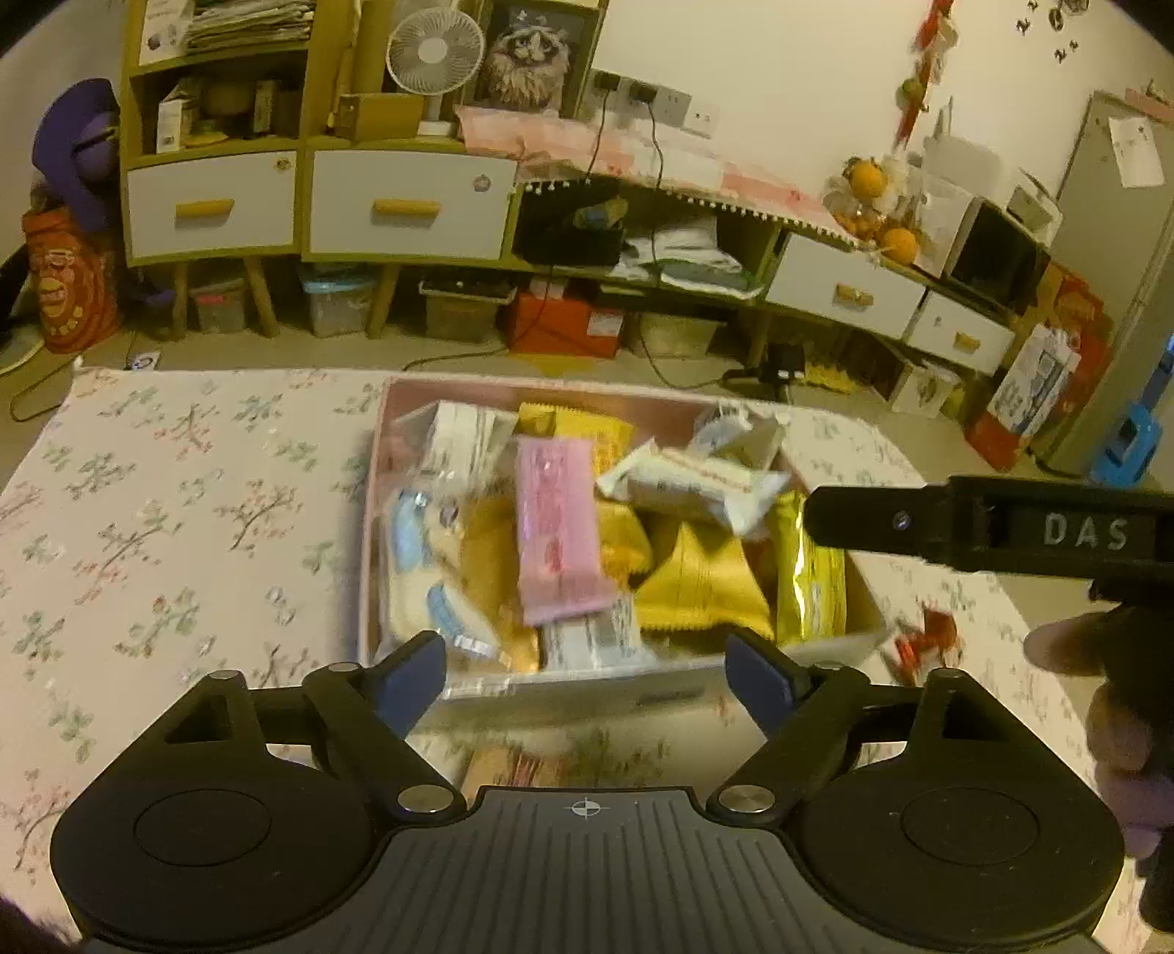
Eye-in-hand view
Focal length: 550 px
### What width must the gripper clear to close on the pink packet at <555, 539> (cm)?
Probably around 3.5 centimeters.

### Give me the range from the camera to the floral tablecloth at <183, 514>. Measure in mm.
Approximately 250 millimeters.

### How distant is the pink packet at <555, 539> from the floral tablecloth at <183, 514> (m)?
My estimate is 0.218 meters.

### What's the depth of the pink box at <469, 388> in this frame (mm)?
Depth: 317 millimeters.

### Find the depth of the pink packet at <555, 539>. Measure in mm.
226 millimeters from the camera.

